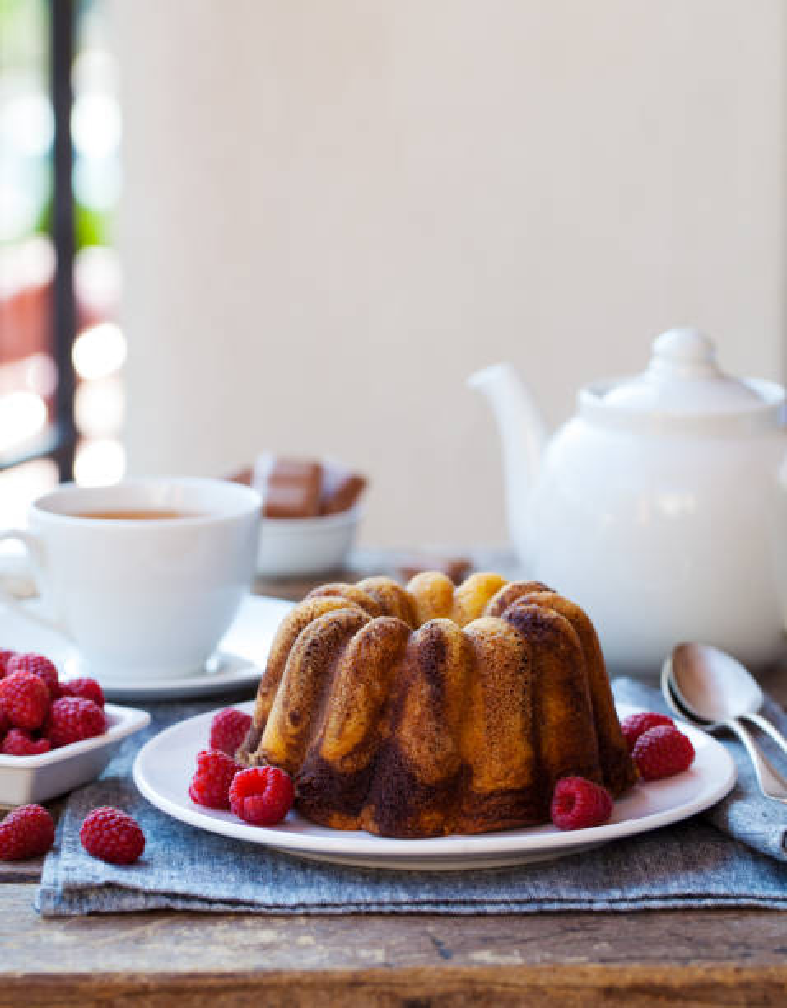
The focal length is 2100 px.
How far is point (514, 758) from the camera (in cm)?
74.9
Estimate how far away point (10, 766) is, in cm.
77.3
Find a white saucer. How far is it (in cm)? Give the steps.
Position in the image: (440, 852)
Edges: (139, 788), (726, 793)
Size in pixels = sqrt((726 - 139)^2 + (793 - 788)^2) = 587 px
Real size ≈ 20.8 cm
Distance = focal length * real size / size in pixels = 2100 * 20.8 / 587 = 74.4 cm
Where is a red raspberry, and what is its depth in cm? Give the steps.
Position in the image: (580, 804)
Edges: (552, 804), (611, 802)
Size in pixels = sqrt((611 - 552)^2 + (804 - 802)^2) = 59 px
Real size ≈ 2.1 cm
Distance = focal length * real size / size in pixels = 2100 * 2.1 / 59 = 74.7 cm
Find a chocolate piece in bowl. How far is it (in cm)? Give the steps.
Position in the image: (288, 486)
Edges: (254, 465), (318, 504)
Size in pixels = sqrt((318 - 254)^2 + (504 - 465)^2) = 75 px
Real size ≈ 4.2 cm
Distance = focal length * real size / size in pixels = 2100 * 4.2 / 75 = 117.6 cm
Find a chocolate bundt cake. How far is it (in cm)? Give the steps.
Position in the image: (435, 705)
Edges: (254, 712), (613, 705)
Size in pixels = sqrt((613 - 254)^2 + (712 - 705)^2) = 359 px
Real size ≈ 12.9 cm
Distance = focal length * real size / size in pixels = 2100 * 12.9 / 359 = 75.5 cm
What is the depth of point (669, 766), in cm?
79.0
